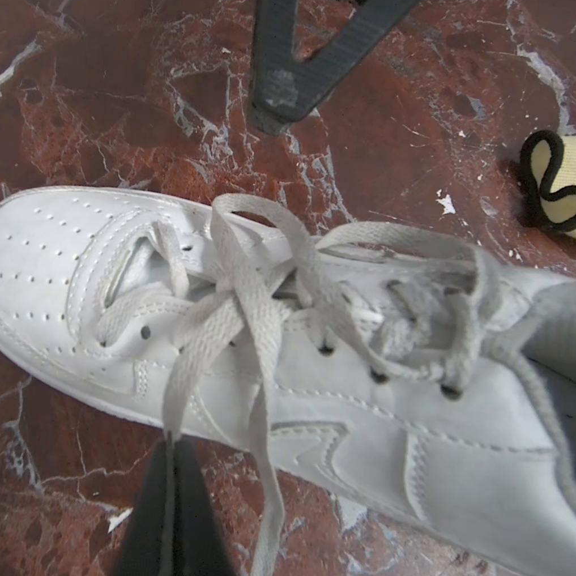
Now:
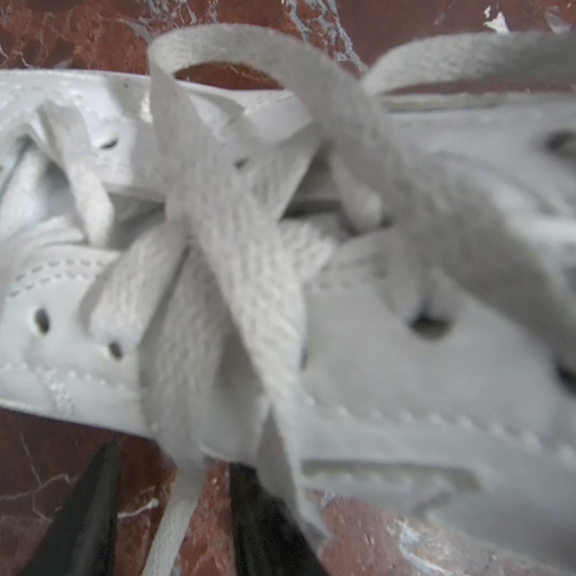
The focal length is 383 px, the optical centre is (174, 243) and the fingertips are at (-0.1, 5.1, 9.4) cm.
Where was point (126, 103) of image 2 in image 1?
[195, 225]
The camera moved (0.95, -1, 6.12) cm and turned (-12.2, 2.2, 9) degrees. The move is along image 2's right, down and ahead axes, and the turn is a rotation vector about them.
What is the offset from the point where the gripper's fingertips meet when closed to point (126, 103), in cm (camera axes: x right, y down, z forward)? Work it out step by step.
Match in image 1: (195, 225)
Lens distortion: small
Corrected for the turn = (195, 225) rotated by (12.2, -2.2, -9) degrees = (171, 140)
Parallax in x = 171 - 126 = 45 px
Pixels from centre = 171 - 174 = -3 px
Depth = (focal length · move right - pixels from centre · move ahead) / parallax = (383 · 0.95 - (-3) · 6.12) / 45 = (363.85 - (-18.36)) / 45 = 382.21 / 45 = 8.5 cm
Right of the camera ≈ -1.1 cm
Down from the camera ≈ -2.9 cm
Offset = (right, down, depth) - fingertips = (-1.1, -2.9, 8.5) - (-0.1, 5.1, 9.4) = (-1.0, -8.0, -0.9) cm
Between the fingers? no
